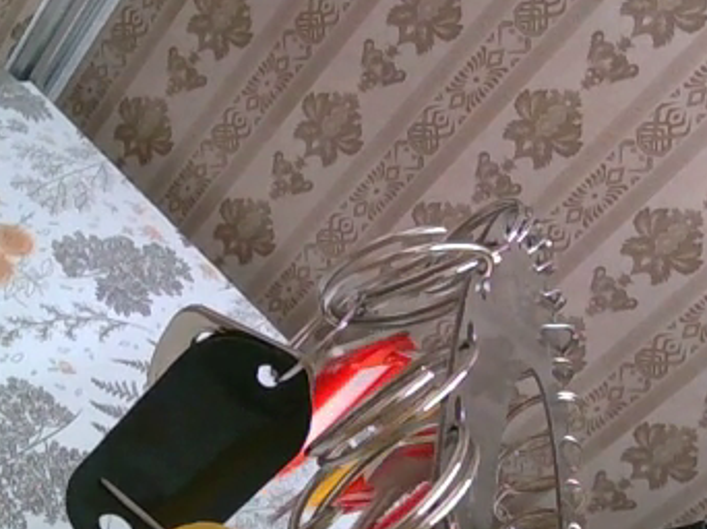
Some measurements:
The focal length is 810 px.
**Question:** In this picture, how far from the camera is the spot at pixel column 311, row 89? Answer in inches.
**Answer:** around 29.2 in

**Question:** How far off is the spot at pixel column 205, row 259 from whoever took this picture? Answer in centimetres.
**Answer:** around 75.2 cm

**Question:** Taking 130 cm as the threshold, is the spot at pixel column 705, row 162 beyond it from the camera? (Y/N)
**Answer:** N

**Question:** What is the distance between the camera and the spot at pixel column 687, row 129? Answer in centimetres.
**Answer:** around 63.8 cm

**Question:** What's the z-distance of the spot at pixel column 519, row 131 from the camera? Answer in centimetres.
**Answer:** around 68.5 cm

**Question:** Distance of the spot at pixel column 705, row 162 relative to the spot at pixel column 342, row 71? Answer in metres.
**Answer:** around 0.321 m

